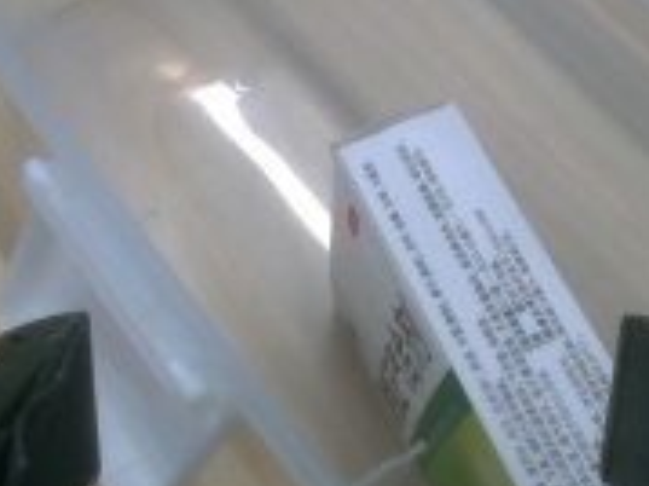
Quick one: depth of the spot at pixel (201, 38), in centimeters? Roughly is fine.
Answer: 29 centimeters.
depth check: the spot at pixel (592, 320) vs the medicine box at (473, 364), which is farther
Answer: The spot at pixel (592, 320).
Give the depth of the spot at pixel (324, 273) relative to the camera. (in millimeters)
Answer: 253 millimeters.
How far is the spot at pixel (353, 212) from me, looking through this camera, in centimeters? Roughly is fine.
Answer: 17 centimeters.
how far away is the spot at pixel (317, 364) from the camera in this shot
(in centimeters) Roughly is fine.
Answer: 24 centimeters.
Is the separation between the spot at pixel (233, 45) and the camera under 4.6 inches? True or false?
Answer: False.
